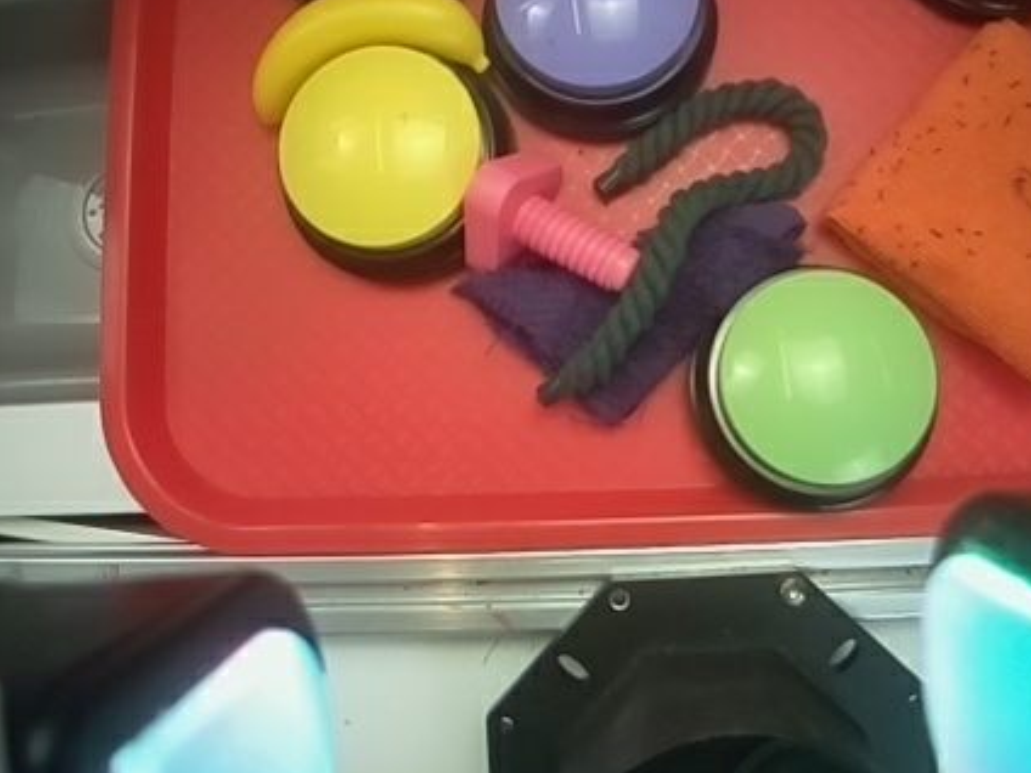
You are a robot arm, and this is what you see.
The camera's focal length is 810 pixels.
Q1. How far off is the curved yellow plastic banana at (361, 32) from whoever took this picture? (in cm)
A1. 28.5 centimeters

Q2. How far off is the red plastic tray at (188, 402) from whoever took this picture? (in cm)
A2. 30.6 centimeters

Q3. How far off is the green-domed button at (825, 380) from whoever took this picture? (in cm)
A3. 26.5 centimeters

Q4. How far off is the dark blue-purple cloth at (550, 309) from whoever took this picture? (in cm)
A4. 29.5 centimeters

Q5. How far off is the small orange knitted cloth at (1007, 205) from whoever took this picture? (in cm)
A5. 28.1 centimeters

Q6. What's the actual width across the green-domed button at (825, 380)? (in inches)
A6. 3.1 inches

